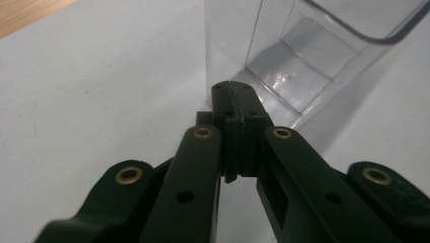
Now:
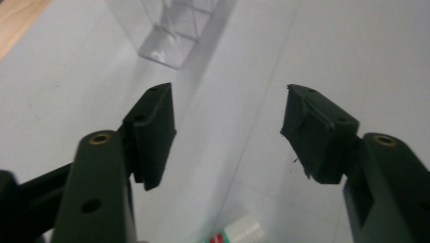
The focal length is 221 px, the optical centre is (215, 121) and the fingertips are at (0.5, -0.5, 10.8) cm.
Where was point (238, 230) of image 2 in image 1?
out of view
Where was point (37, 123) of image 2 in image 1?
[32, 138]
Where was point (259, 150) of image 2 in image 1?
out of view
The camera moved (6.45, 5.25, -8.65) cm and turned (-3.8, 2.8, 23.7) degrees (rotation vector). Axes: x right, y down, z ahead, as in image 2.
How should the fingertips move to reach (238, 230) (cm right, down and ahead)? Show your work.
In image 1: out of view, so can't triangulate
Estimated depth ~ 16.3 cm
Right of the camera = (x - centre x) * depth / focal length = (238 - 215) * 16.3 / 221 = 1.7 cm
Down from the camera = (y - centre y) * depth / focal length = (230 - 121) * 16.3 / 221 = 8.0 cm
Offset = (right, down, depth) - fingertips = (1.7, 8.0, 16.3) - (0.5, -0.5, 10.8) = (1.2, 8.5, 5.5) cm
Between the fingers? no
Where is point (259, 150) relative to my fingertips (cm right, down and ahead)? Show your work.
In image 1: out of view, so can't triangulate
Estimated depth ~ 20.2 cm
Right of the camera = (x - centre x) * depth / focal length = (259 - 215) * 20.2 / 221 = 4.0 cm
Down from the camera = (y - centre y) * depth / focal length = (150 - 121) * 20.2 / 221 = 2.7 cm
Offset = (right, down, depth) - fingertips = (4.0, 2.7, 20.2) - (0.5, -0.5, 10.8) = (3.5, 3.2, 9.4) cm
Between the fingers? no
